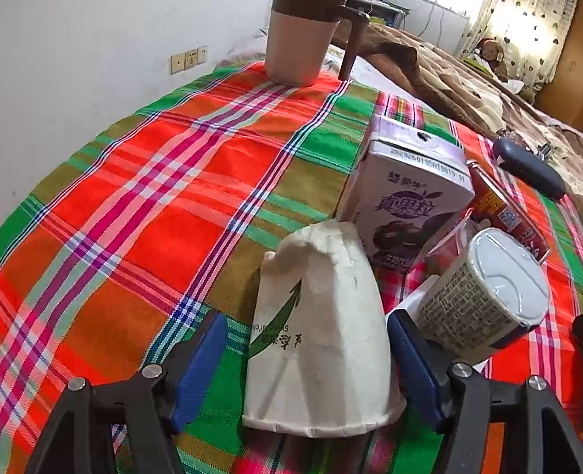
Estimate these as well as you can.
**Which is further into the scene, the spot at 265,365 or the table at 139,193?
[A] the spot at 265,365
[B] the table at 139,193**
B

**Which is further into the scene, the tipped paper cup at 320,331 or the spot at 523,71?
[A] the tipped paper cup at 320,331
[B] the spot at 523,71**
B

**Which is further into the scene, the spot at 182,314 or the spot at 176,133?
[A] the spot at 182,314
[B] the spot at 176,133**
B

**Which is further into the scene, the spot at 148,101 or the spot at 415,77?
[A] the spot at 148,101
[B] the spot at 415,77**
A

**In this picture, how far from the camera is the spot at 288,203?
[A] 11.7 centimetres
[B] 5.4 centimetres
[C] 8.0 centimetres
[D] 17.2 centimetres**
D

